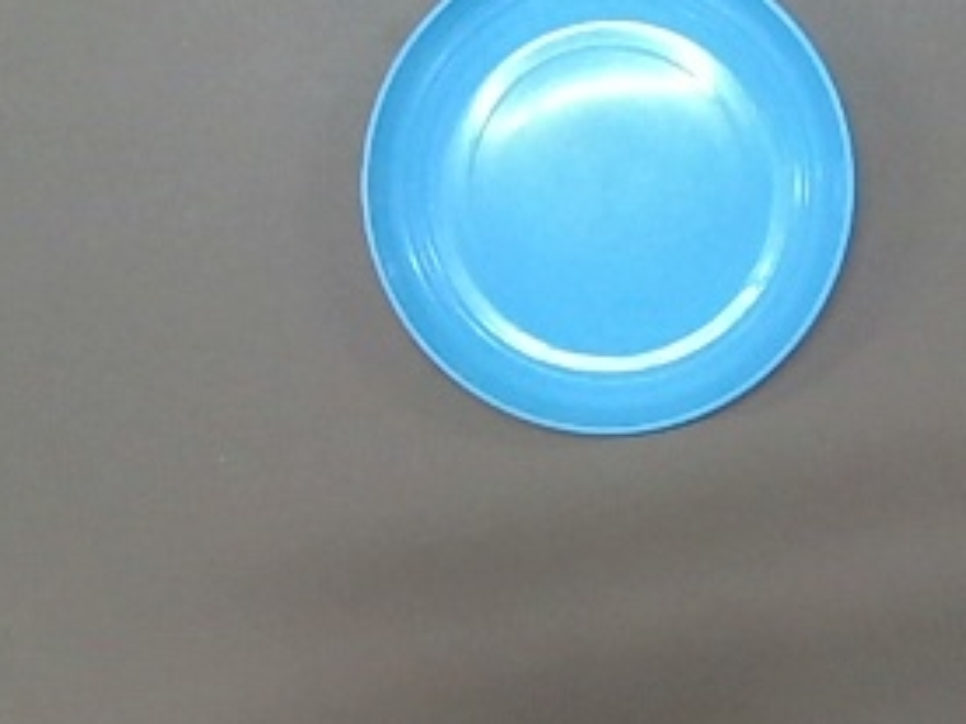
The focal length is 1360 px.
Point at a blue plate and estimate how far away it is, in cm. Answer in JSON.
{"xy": [610, 159], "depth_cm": 56.1}
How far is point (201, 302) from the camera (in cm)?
58.4
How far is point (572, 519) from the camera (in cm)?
59.4
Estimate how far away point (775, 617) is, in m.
0.598
